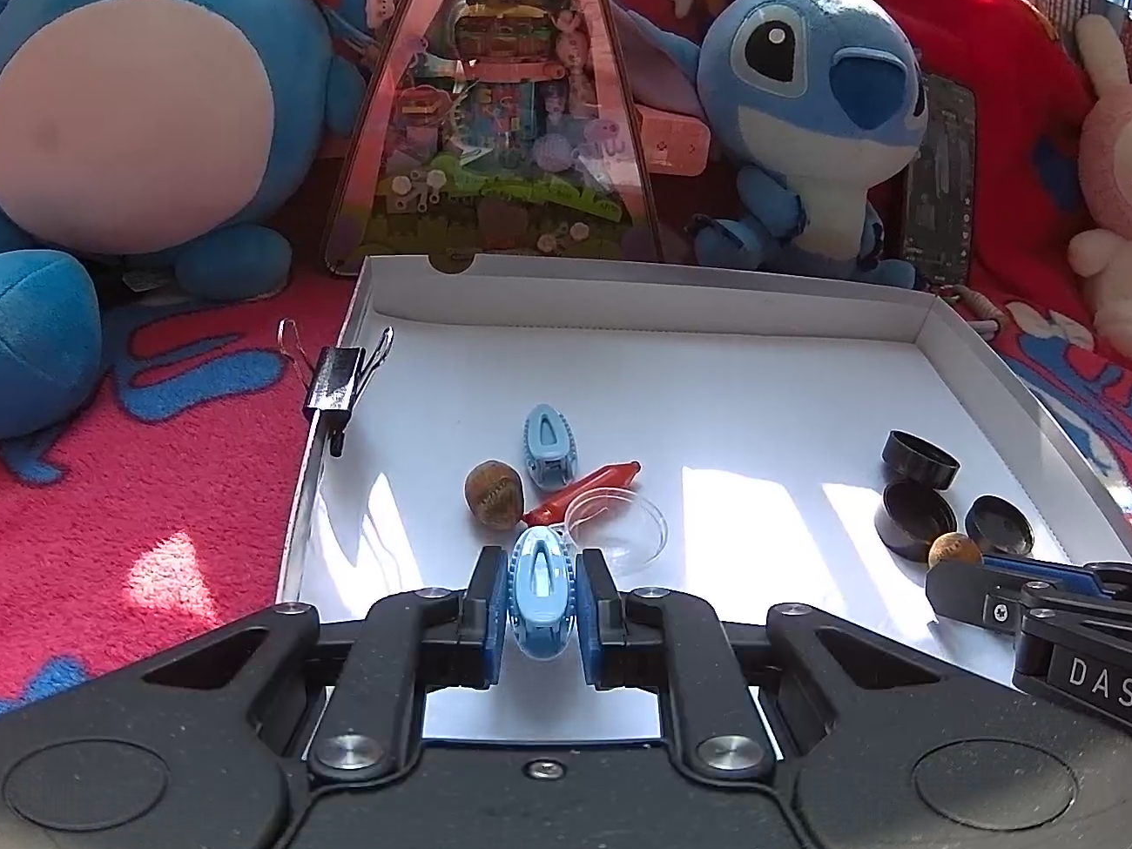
[INFO] closest between the brown nut near 493,488 and the shallow white cardboard box near 754,394: the brown nut
[INFO] estimated width of the brown nut near 493,488: 0.7in
[INFO] the binder clip near 338,378 or the blue clip near 541,574 in front: the blue clip
[INFO] true distance the brown nut near 493,488 to the shallow white cardboard box near 754,394: 5.4in
